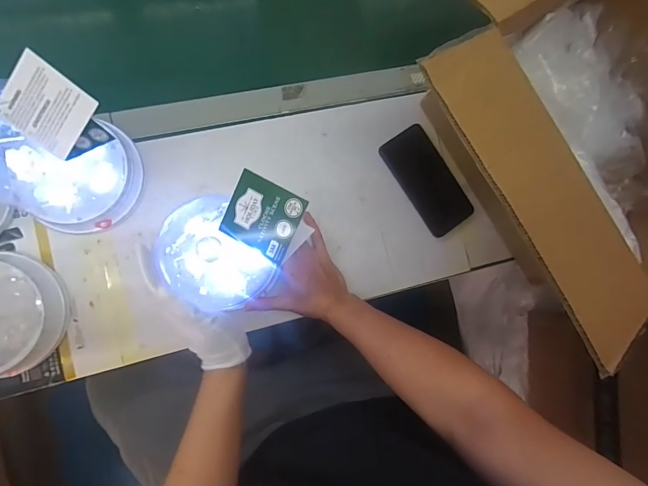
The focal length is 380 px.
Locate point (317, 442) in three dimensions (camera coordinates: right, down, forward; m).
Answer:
(-0.006, 0.207, 0.390)

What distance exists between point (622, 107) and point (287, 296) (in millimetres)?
550

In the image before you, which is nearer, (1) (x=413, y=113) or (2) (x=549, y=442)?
(2) (x=549, y=442)

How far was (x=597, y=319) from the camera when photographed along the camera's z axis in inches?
17.88

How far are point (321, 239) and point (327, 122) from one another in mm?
178

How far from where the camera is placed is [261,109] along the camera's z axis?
0.569 m

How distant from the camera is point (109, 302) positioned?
1.659ft

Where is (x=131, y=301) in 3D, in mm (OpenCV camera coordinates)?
(-262, 79, 511)

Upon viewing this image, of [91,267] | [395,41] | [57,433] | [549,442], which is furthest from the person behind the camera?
[57,433]

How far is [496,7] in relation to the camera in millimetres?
404

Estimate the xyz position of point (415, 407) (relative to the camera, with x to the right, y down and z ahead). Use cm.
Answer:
(9.3, 16.7, 38.1)

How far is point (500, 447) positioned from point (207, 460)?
0.264 metres

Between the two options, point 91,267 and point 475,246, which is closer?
point 91,267

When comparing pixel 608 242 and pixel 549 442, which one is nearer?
pixel 549 442

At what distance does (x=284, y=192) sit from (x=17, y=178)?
0.341 metres

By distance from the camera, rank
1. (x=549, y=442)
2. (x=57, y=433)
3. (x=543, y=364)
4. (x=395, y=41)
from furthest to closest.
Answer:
(x=57, y=433) → (x=543, y=364) → (x=395, y=41) → (x=549, y=442)

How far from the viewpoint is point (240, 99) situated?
565mm

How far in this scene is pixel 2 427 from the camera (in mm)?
980

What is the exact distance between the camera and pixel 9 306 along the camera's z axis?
1.450 ft

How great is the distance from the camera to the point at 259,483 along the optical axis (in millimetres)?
381

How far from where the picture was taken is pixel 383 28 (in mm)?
650

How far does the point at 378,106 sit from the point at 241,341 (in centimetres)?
39.6

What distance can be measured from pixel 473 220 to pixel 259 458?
1.458 ft
